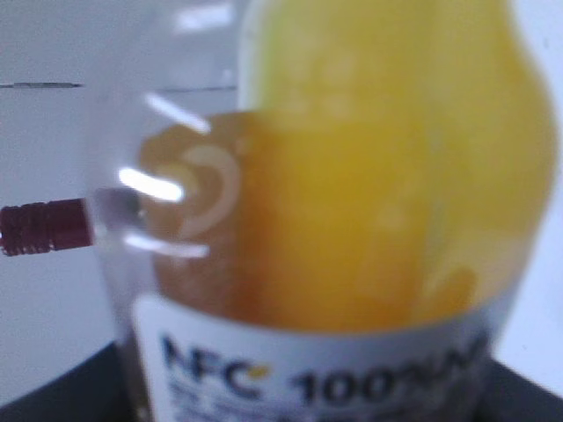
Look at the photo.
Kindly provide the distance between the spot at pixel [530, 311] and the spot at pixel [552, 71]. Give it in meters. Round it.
Just about 0.10 meters.
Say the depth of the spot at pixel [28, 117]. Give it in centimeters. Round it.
Estimated at 38 centimeters.
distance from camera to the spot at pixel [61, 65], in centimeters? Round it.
The depth is 38 centimeters.
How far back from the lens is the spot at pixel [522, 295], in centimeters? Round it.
Roughly 20 centimeters from the viewpoint.
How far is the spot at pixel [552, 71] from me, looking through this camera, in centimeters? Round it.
I'd estimate 18 centimeters.
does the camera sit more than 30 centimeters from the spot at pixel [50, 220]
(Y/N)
N
